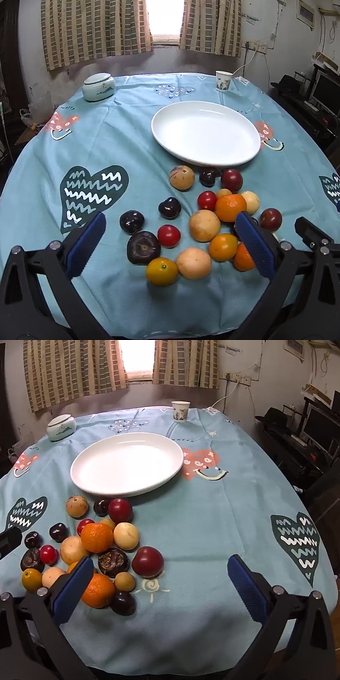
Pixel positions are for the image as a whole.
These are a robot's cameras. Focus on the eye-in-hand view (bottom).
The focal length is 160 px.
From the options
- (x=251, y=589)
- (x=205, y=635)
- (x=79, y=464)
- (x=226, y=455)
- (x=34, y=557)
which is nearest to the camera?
(x=251, y=589)

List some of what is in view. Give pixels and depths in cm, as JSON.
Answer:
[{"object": "red plum", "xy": [147, 561], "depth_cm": 18.4}, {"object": "lidded ceramic jar", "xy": [60, 427], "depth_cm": 46.9}, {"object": "empty white oval plate", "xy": [100, 465], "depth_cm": 35.7}, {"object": "paper cup", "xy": [179, 411], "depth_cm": 53.7}]

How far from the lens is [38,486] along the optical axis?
31.5cm

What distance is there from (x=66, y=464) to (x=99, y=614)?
40.0cm

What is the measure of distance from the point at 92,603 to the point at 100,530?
0.093m

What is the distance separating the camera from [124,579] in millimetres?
175

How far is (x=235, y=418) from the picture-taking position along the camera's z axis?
44.53 inches

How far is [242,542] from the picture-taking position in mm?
235

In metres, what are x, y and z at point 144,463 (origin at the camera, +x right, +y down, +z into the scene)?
(-0.060, -0.110, 0.362)

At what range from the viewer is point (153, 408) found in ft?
2.265

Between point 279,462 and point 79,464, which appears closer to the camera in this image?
point 79,464

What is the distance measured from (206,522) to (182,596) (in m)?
0.128

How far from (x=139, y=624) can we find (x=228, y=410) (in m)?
1.436

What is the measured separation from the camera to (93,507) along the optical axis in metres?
0.262

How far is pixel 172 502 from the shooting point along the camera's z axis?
29.3cm

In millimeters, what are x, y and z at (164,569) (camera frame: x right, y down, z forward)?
(-7, 82, 209)

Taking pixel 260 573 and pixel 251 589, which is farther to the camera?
pixel 260 573

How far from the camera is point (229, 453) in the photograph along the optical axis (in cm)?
40.4
